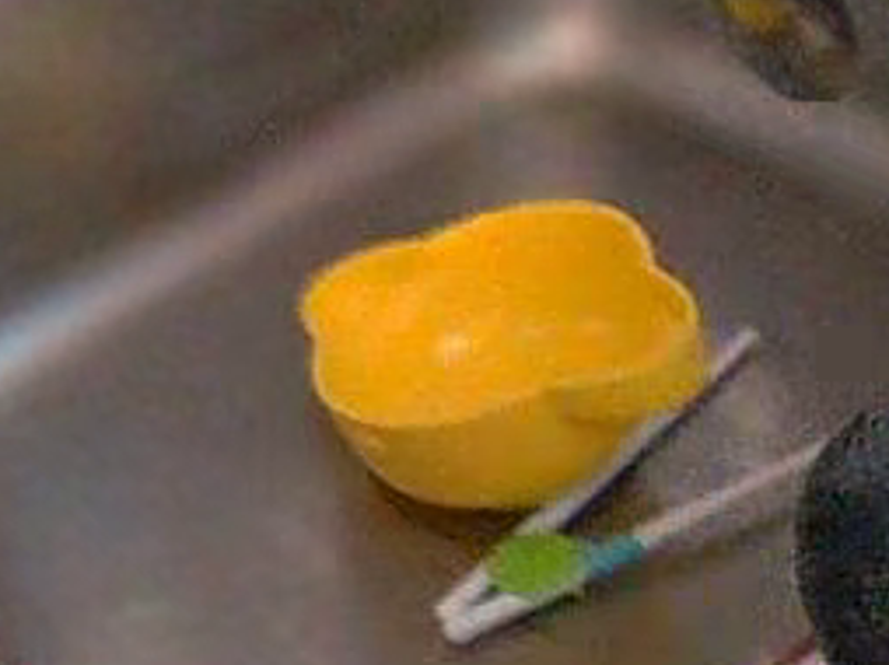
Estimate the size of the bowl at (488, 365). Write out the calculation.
Real size: about 10.8 cm
Edges: (329, 415), (693, 302)
Apparent size = sqrt((693 - 329)^2 + (415 - 302)^2) = 381 px
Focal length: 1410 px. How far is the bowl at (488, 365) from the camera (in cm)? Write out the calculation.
Depth = focal length * real size / apparent size = 1410 * 10.8 / 381 = 40.0 cm
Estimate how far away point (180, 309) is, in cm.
49.3
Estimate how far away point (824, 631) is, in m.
0.10
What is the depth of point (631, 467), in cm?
43.0
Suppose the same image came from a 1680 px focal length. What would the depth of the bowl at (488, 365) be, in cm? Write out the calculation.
Depth = focal length * real size / apparent size = 1680 * 10.8 / 381 = 47.6 cm
